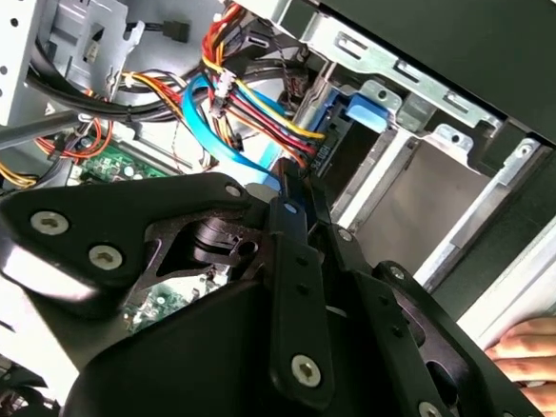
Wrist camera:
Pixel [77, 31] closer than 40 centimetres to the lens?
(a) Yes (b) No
(a) Yes
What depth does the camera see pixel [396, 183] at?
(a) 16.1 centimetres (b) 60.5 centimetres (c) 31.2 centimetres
(c) 31.2 centimetres
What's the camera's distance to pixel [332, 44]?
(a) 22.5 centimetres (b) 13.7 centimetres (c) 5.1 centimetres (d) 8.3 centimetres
(b) 13.7 centimetres
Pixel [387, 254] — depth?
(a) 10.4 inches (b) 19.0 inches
(a) 10.4 inches
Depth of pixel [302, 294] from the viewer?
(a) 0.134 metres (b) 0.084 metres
(b) 0.084 metres
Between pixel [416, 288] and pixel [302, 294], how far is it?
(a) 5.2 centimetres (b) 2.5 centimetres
(a) 5.2 centimetres
